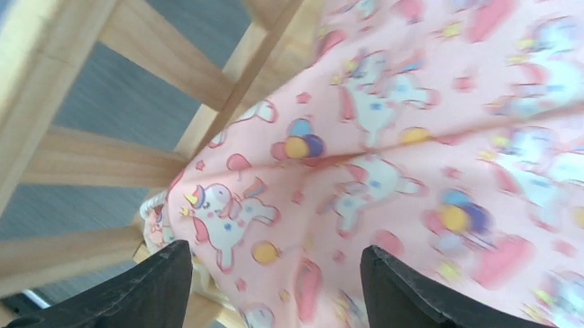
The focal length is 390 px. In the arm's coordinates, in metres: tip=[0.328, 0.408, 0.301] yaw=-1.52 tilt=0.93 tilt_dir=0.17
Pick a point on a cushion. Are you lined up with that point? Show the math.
Cushion: at (410, 163)
Where the gripper would land, going straight down: (301, 241)
Error right in the image ≈ 0.062 m
Error up in the image ≈ 0.043 m
Image right, in the arm's axes = (cos(yaw), sin(yaw)) = (cos(-1.52), sin(-1.52)) = (0.051, -0.999)
Image up, in the arm's axes = (-sin(yaw), cos(yaw)) = (0.999, 0.051)
Move = error right × image right + error up × image up = 0.062 × (0.051, -0.999) + 0.043 × (0.999, 0.051) = (0.046, -0.060) m
Goal = tip + move = (0.328, 0.408) + (0.046, -0.060) = (0.374, 0.348) m
Distance to move = √(0.046² + (-0.060)²) = 0.076 m
Lined up (within 0.02 m)? 0.076 ≥ 0.02, so no
